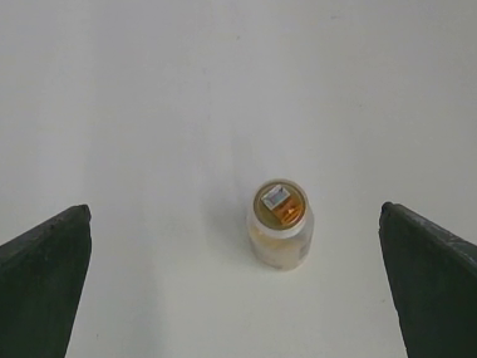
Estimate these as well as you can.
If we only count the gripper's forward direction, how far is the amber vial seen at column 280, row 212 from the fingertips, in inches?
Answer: About 4.0 in along the axis.
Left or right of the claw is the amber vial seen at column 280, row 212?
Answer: Should be right.
